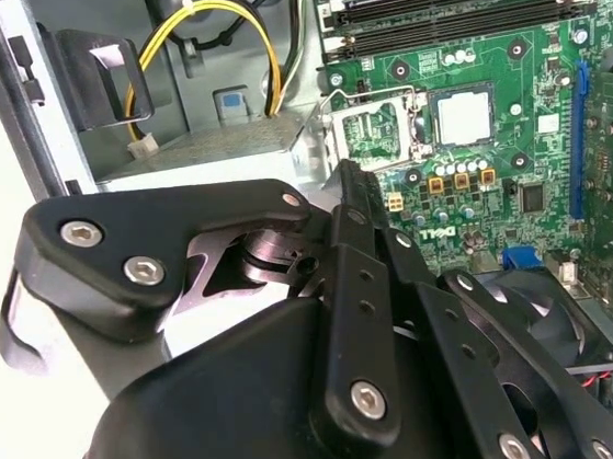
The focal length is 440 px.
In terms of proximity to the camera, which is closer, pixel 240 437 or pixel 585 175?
pixel 240 437

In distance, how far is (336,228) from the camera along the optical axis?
4.35 inches

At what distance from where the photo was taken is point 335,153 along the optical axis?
284 mm

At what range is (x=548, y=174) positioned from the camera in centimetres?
29.9

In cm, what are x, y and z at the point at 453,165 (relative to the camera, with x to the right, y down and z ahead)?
(10.4, -4.5, 30.2)

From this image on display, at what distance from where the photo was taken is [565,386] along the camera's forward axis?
9.3 cm

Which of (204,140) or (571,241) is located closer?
(204,140)

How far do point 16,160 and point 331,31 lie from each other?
7.63 inches

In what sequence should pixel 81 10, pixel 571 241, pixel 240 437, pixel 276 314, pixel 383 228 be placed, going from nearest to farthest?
1. pixel 240 437
2. pixel 276 314
3. pixel 383 228
4. pixel 81 10
5. pixel 571 241

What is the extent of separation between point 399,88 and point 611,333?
20.1cm

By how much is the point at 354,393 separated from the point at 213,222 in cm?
4.7

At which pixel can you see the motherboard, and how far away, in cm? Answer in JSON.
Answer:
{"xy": [542, 101], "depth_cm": 28.1}

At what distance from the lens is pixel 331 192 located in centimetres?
14.9

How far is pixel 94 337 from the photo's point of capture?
7.1 cm

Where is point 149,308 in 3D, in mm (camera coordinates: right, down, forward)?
(-25, 12, 69)

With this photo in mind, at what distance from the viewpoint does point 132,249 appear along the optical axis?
76 millimetres

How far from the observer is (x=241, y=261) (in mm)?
112
